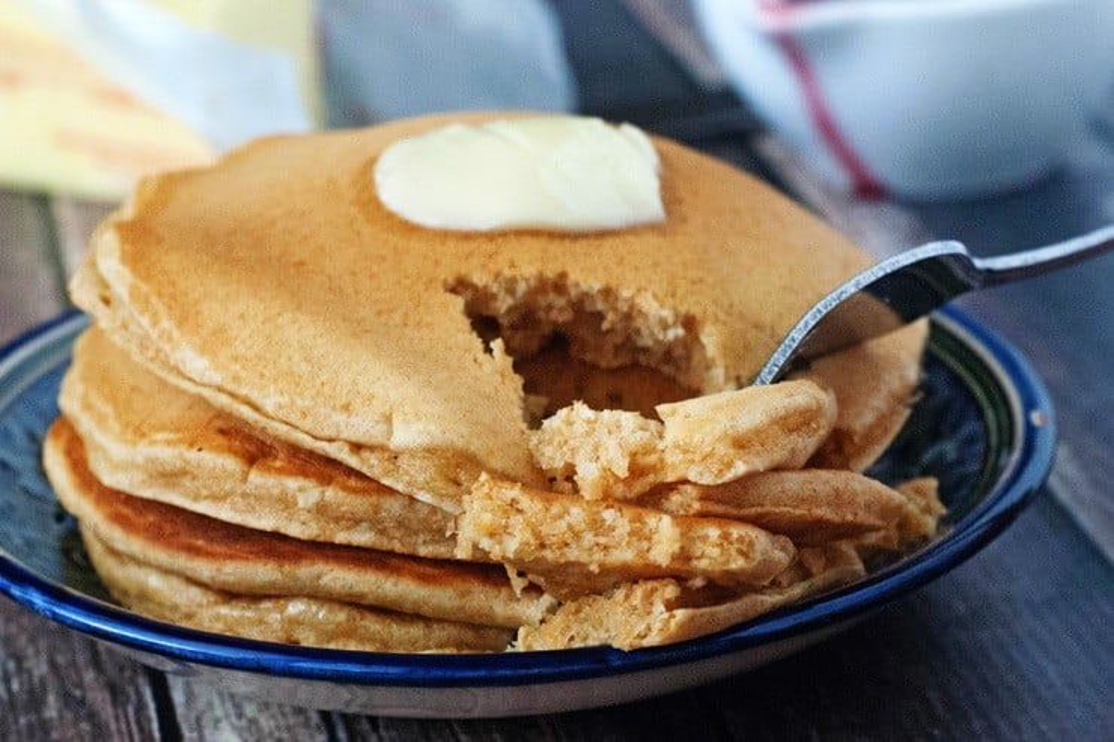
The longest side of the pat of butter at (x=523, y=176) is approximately 1.8 inches.
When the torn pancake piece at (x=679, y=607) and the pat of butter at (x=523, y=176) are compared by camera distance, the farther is the pat of butter.
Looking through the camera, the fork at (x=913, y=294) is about 12.7 inches away.
